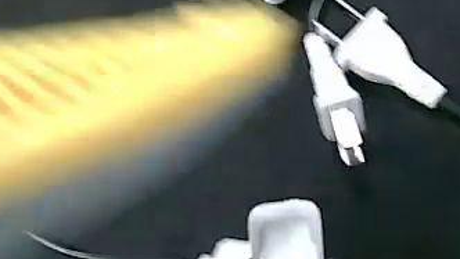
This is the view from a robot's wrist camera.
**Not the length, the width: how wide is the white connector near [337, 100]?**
approximately 15mm

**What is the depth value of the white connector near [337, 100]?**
approximately 213mm

